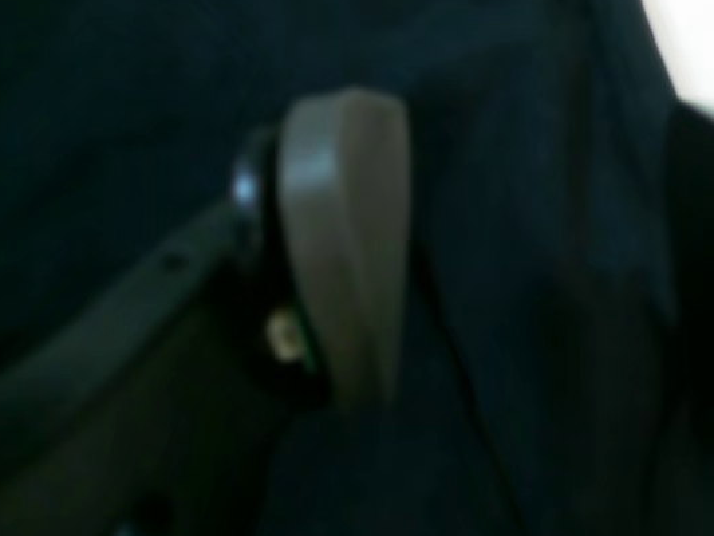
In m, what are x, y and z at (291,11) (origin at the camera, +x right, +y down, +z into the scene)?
(-0.013, -0.054, 0.159)

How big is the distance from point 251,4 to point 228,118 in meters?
0.03

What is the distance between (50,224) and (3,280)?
0.047ft

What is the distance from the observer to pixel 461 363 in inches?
5.94

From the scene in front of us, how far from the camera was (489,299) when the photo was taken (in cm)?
14.7

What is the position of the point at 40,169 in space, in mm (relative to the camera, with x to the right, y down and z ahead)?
(-62, -21, 169)

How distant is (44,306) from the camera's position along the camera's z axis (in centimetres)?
16.9

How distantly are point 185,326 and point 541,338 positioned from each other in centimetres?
8.4

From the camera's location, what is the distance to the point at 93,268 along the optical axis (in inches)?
6.60

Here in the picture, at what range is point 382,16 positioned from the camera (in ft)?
0.51

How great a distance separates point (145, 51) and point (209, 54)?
0.043ft

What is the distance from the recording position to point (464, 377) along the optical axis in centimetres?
15.1

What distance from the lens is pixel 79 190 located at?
16.8 centimetres

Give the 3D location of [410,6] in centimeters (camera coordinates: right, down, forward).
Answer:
(1.2, -5.6, 15.4)

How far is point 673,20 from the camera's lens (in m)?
0.17

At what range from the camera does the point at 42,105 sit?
0.553 ft
